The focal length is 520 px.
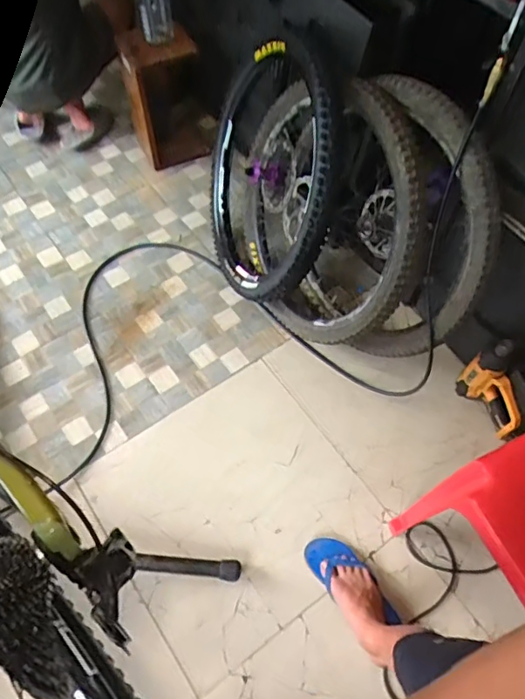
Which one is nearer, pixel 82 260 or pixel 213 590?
pixel 213 590

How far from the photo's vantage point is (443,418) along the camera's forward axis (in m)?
1.416

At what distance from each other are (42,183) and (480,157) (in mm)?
1469

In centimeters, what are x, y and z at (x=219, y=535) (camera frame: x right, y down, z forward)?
(-10.4, 44.9, 125.8)

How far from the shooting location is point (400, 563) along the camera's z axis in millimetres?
1235

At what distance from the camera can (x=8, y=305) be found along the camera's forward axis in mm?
1566

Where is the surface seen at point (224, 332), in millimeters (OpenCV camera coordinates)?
(-113, -51, 1561)

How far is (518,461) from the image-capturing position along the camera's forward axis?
940 mm

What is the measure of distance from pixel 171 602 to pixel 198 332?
72.1 centimetres

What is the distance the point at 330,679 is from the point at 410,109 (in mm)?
1285

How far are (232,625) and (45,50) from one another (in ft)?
5.194

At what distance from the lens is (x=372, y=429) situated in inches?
54.60

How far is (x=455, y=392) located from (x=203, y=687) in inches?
37.40

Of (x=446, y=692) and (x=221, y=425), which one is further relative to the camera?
(x=221, y=425)

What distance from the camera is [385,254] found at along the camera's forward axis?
1.426 m

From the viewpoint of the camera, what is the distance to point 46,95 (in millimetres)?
1607

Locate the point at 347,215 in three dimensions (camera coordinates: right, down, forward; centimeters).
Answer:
(21.5, -33.8, 132.0)

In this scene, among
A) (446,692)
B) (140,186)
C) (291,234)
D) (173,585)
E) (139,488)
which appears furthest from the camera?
(140,186)

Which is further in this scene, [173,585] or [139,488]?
[139,488]

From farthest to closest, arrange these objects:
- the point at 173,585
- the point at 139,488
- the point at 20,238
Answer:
1. the point at 20,238
2. the point at 139,488
3. the point at 173,585

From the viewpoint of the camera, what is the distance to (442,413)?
4.657 ft

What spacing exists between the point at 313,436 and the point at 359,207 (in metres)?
0.610

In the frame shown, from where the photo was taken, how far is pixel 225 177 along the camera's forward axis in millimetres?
1732
